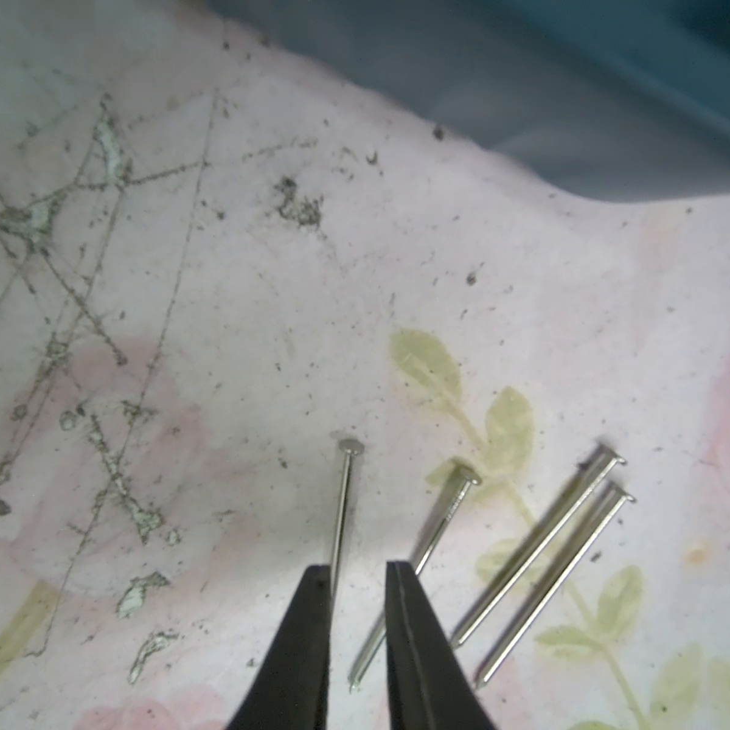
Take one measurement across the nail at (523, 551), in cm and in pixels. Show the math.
True size ≈ 6.7 cm
Opposite edges: (458, 624), (613, 451)
Size in pixels = √((613 - 458)² + (624 - 451)²) = 232 px
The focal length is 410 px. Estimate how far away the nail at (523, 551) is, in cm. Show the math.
Depth = focal length · true size / size in pixels = 410 · 6.7 / 232 = 11.8 cm
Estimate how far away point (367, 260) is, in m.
0.105
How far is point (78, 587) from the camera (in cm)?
11.6
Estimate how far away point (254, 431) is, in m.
0.111
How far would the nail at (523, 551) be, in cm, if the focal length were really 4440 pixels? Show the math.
Depth = focal length · true size / size in pixels = 4440 · 6.7 / 232 = 128.2 cm
